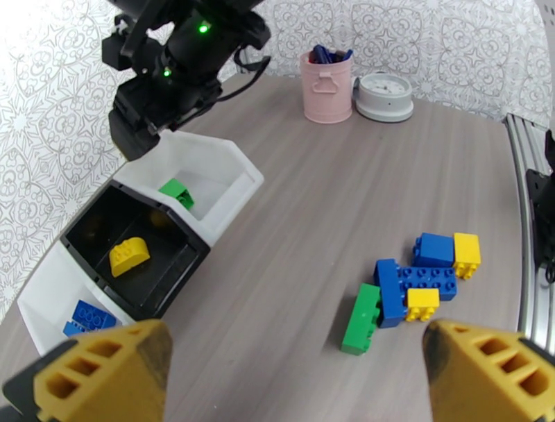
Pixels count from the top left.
<question>Left/right offset of the pink pen cup with respect to the end effector, in centimeters? Answer in JSON. Use signs: + is right.</question>
<answer>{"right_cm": 5.9}</answer>
<question>How far is it, along the gripper's heading, from the fingertips to the pink pen cup, in centimeters? Answer in JSON.</question>
<answer>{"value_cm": 42.8}</answer>
